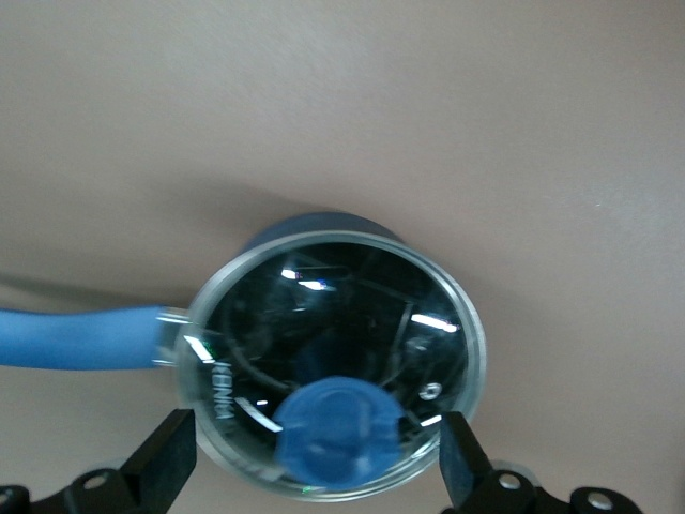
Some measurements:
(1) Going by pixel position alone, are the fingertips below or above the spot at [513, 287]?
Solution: Below.
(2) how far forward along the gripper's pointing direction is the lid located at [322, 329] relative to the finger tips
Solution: Roughly 6.8 cm.
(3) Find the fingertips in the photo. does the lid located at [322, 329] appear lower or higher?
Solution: Higher.
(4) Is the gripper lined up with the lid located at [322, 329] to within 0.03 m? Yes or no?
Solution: Yes.
